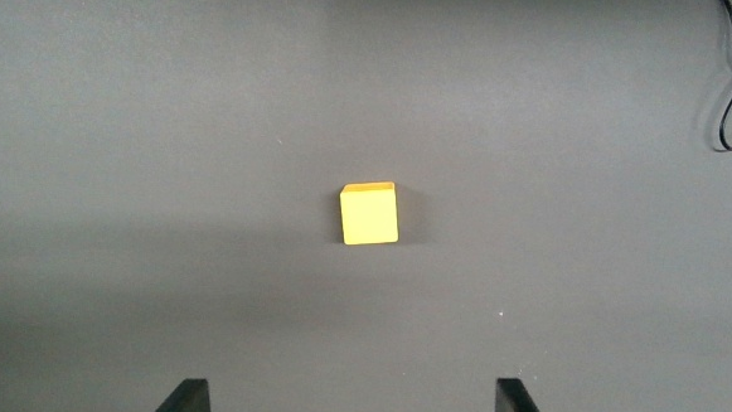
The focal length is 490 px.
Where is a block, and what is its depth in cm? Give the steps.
Location: (367, 203)
Endpoints: (341, 215), (396, 211)
Size in the image = √((396 − 341)² + (215 − 211)²) = 55 px
True size ≈ 5.1 cm
Depth = focal length × true size ÷ size in the image = 490 × 5.1 ÷ 55 = 45.4 cm
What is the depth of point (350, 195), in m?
0.443
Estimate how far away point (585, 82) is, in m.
0.465
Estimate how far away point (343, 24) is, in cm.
45.9
